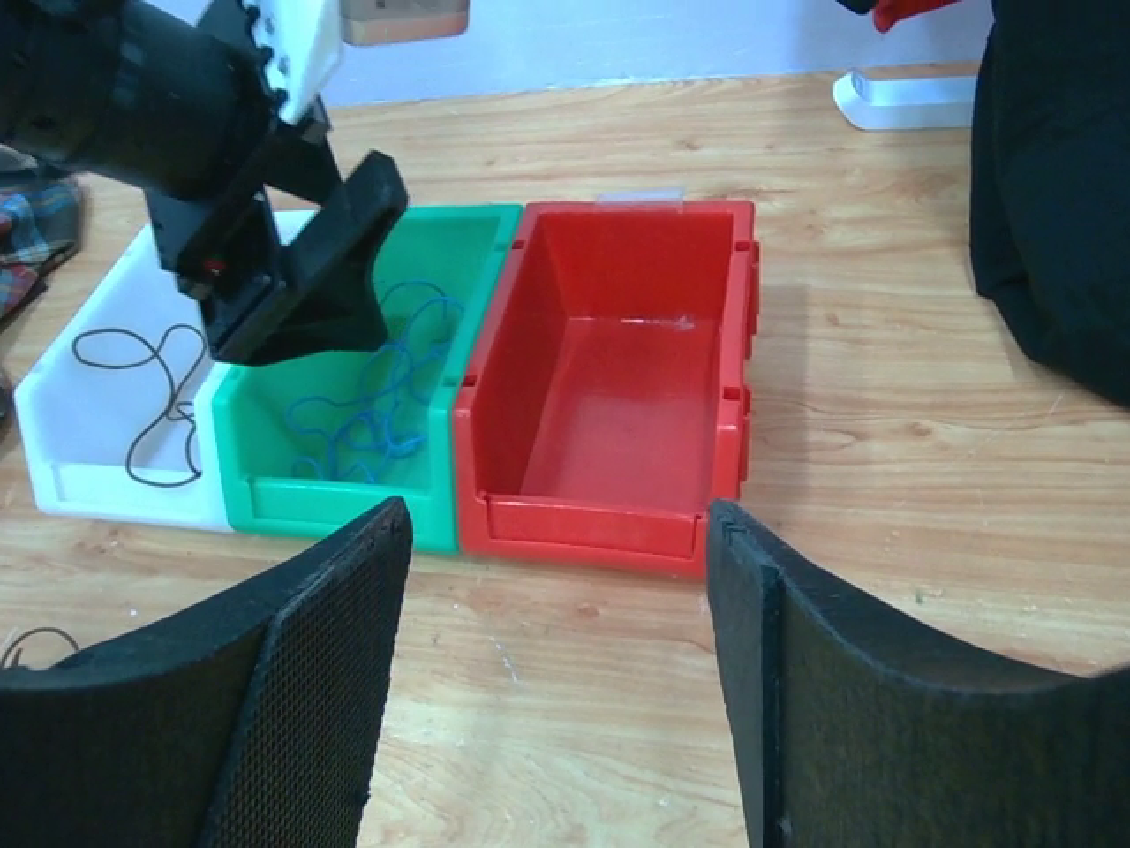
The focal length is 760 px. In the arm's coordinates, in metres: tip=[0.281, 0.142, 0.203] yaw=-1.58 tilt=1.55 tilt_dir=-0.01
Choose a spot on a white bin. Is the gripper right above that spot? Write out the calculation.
White bin: pixel (113, 486)
Going straight down, the gripper lands at: (661, 778)
Gap right in the image ≈ -0.266 m
Gap up in the image ≈ 0.137 m
Image right, in the arm's axes = (cos(yaw), sin(yaw)) = (cos(-1.58), sin(-1.58)) = (-0.009, -1.000)
Image up, in the arm's axes = (-sin(yaw), cos(yaw)) = (1.000, -0.009)
Move = gap right × image right + gap up × image up = -0.266 × (-0.009, -1.000) + 0.137 × (1.000, -0.009) = (0.139, 0.265) m
Target = tip + move = (0.281, 0.142) + (0.139, 0.265) = (0.420, 0.407) m
Length of the move = √(0.139² + 0.265²) = 0.299 m
Lined up (within 0.02 m)? 0.299 ≥ 0.02, so no
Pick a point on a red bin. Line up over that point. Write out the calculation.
Red bin: pixel (742, 336)
Going straight down, the gripper lands at: (661, 778)
Gap right in the image ≈ 0.052 m
Gap up in the image ≈ 0.153 m
Image right, in the arm's axes = (cos(yaw), sin(yaw)) = (cos(-1.58), sin(-1.58)) = (-0.009, -1.000)
Image up, in the arm's axes = (-sin(yaw), cos(yaw)) = (1.000, -0.009)
Move = gap right × image right + gap up × image up = 0.052 × (-0.009, -1.000) + 0.153 × (1.000, -0.009) = (0.153, -0.053) m
Target = tip + move = (0.281, 0.142) + (0.153, -0.053) = (0.434, 0.089) m
Length of the move = √(0.153² + (-0.053)²) = 0.162 m
Lined up to begin with (within 0.02 m)? 0.162 ≥ 0.02, so no
